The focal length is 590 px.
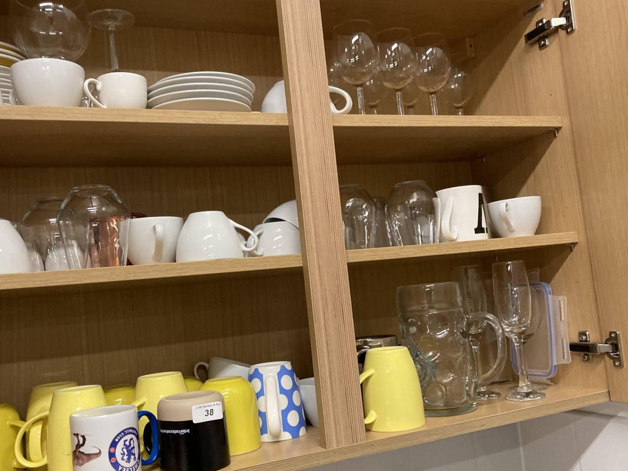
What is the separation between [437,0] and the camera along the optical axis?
4.20 feet

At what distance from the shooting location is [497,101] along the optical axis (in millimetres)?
1423

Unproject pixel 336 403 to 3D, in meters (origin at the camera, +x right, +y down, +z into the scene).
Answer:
(0.04, 0.27, 0.95)

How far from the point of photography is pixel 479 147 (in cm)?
139

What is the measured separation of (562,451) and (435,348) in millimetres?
531

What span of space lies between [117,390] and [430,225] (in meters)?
0.68

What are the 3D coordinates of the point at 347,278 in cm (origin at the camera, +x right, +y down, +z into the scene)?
(6, 7, 98)

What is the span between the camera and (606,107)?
114cm

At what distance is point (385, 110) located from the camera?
1439mm

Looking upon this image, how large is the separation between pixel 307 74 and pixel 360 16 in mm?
385

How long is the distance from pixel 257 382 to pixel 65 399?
308mm

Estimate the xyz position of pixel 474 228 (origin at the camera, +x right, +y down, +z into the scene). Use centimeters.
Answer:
(32, -1, 117)

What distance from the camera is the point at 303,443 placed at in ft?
3.19

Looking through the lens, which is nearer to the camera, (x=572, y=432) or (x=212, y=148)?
(x=212, y=148)

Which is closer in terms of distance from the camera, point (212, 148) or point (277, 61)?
point (212, 148)

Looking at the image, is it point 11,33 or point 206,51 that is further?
point 206,51

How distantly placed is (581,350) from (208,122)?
0.87m

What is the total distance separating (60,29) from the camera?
0.99m

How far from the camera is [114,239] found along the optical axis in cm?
96

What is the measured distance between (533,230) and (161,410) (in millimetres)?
815

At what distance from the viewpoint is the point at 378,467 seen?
1.36 metres
